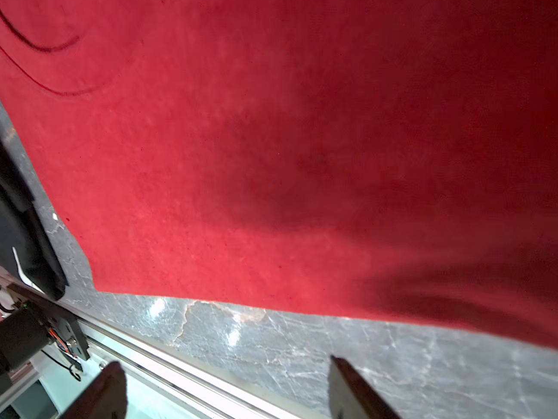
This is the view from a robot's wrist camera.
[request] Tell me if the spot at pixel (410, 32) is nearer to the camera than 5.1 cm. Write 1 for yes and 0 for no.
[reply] 0
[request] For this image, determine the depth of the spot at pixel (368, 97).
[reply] 9.5 cm
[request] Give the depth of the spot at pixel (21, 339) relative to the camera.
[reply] 32.0 cm
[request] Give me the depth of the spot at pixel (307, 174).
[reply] 11.3 cm
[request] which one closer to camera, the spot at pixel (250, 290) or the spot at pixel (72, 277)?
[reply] the spot at pixel (250, 290)
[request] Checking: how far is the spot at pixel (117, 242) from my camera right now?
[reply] 18.1 cm
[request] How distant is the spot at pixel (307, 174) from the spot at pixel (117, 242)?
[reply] 14.2 cm
